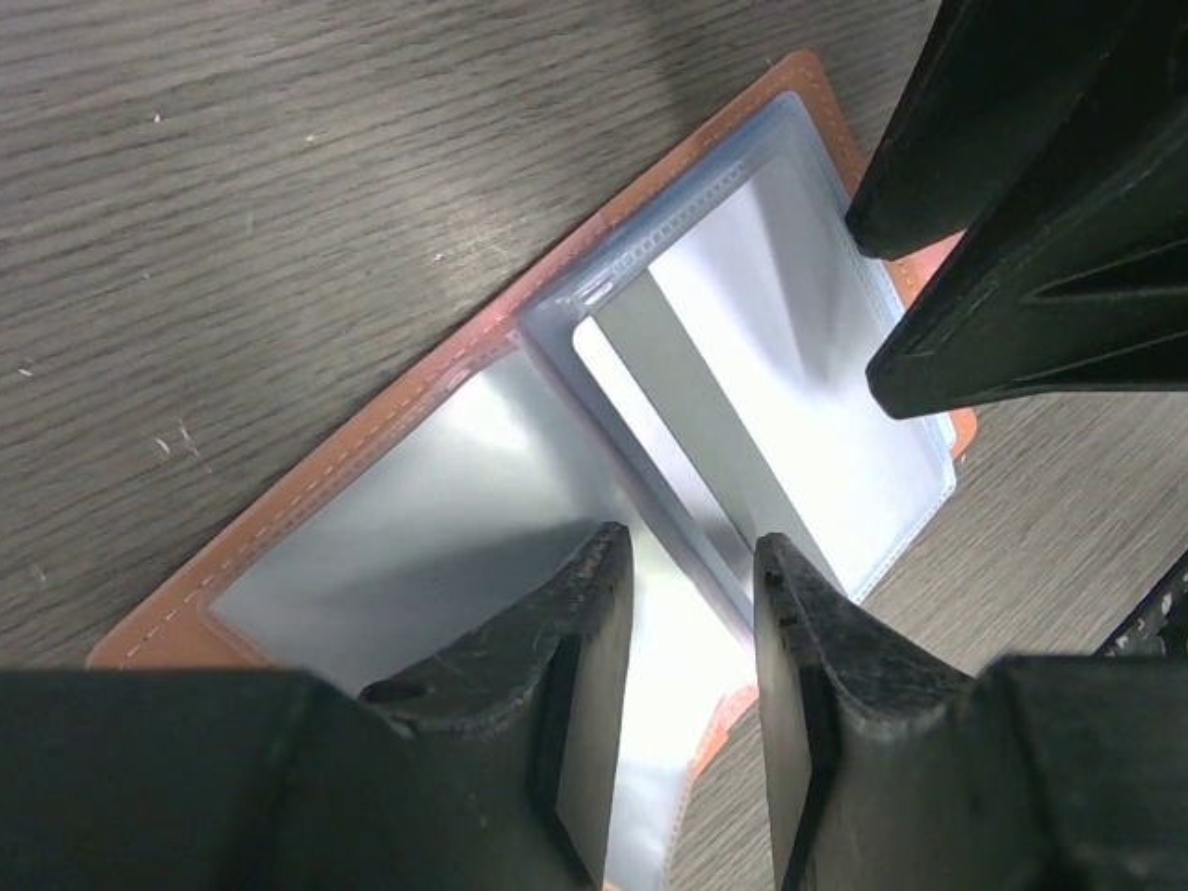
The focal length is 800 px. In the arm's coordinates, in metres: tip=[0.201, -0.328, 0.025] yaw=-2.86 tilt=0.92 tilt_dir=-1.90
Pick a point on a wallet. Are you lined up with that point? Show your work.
Wallet: at (645, 398)
Spot straight below the gripper: (687, 546)
Offset right in the image ≈ -0.009 m
Offset up in the image ≈ 0.029 m
Image right, in the arm's axes = (cos(yaw), sin(yaw)) = (cos(-2.86), sin(-2.86)) = (-0.961, -0.278)
Image up, in the arm's axes = (-sin(yaw), cos(yaw)) = (0.278, -0.961)
Move = offset right · image right + offset up · image up = -0.009 · (-0.961, -0.278) + 0.029 · (0.278, -0.961) = (0.017, -0.025) m
Goal = tip + move = (0.201, -0.328) + (0.017, -0.025) = (0.218, -0.353) m
Distance to move = √(0.017² + (-0.025)²) = 0.030 m
Lined up (within 0.02 m)? 0.030 ≥ 0.02, so no
